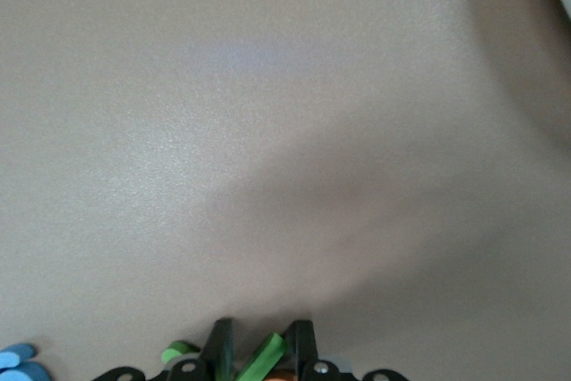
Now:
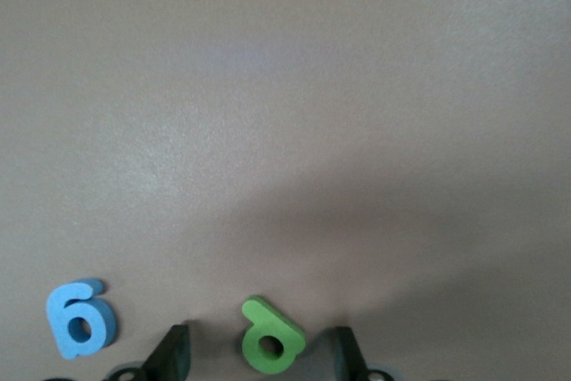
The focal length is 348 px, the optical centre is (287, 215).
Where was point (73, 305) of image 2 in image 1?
[4, 373]
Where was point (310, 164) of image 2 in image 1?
[208, 211]
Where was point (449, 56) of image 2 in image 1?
[328, 88]
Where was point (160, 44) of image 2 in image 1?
[47, 113]
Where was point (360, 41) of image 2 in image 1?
[238, 85]
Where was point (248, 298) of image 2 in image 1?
[170, 345]
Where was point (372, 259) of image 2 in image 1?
[282, 295]
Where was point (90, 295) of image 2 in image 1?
[18, 362]
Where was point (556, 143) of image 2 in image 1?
[446, 160]
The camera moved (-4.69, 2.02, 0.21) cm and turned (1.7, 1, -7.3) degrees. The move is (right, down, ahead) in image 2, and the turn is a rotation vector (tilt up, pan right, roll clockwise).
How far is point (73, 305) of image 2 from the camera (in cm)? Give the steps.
In image 1: (4, 373)
Lens distortion: small
With the camera's turn undone = (4, 373) rotated by (-1.7, -1, 7.3) degrees = (-29, 349)
Shift in x = -29 − 73 = -102 px
Pixels from centre = -29 − 287 = -316 px
Depth = (focal length × move right − pixels from centre × move ahead) ÷ shift = (348 × (-4.69) − (-316) × 0.21) ÷ (-102) = (-1632.12 − (-66.36)) ÷ (-102) = -1565.76 ÷ (-102) = 15.4 cm
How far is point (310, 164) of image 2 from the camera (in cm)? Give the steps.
In image 1: (208, 211)
Lens distortion: small
With the camera's turn undone = (208, 211) rotated by (-1.7, -1, 7.3) degrees = (202, 211)
Shift in x = 202 − 310 = -108 px
Pixels from centre = 202 − 287 = -85 px
Depth = (focal length × move right − pixels from centre × move ahead) ÷ shift = (348 × (-4.69) − (-85) × 0.21) ÷ (-108) = (-1632.12 − (-17.85)) ÷ (-108) = -1614.27 ÷ (-108) = 14.9 cm
